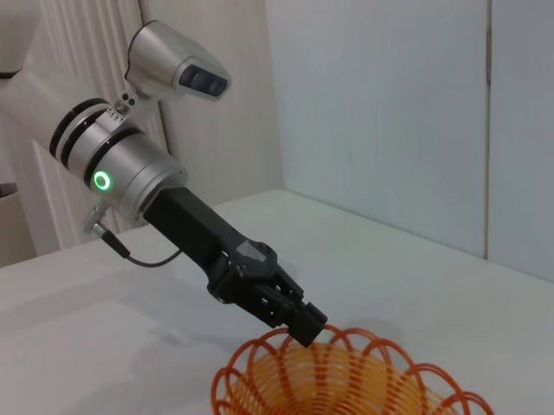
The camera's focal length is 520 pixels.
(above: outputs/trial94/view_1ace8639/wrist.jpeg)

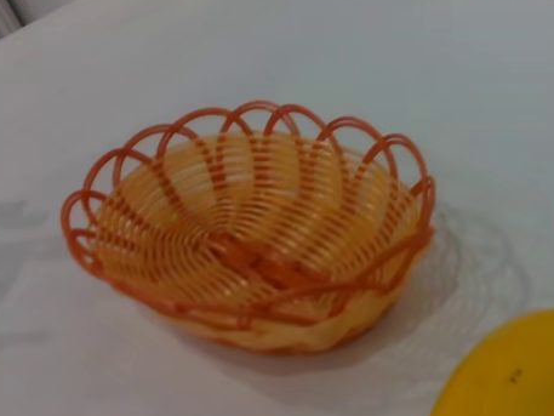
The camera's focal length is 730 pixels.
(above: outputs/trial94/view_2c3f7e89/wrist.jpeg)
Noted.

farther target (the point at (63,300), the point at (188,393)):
point at (63,300)
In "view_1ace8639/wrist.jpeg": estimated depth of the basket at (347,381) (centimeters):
36
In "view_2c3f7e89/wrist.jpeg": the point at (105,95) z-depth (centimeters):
57
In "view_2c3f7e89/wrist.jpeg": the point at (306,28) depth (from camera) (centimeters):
56
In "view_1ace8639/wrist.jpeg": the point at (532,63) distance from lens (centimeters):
45
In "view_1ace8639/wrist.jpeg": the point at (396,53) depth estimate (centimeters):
58
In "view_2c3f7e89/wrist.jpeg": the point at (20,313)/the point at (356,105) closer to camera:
point at (20,313)
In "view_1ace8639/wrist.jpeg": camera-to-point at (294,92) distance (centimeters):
79
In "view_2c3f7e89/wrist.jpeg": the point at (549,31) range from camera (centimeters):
44
